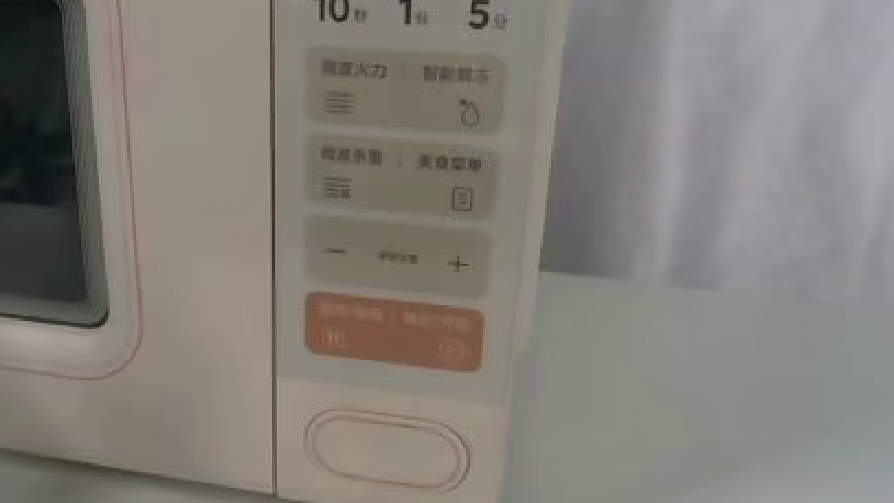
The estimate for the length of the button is 5.7 centimetres.
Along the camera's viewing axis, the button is 30.1 centimetres out.
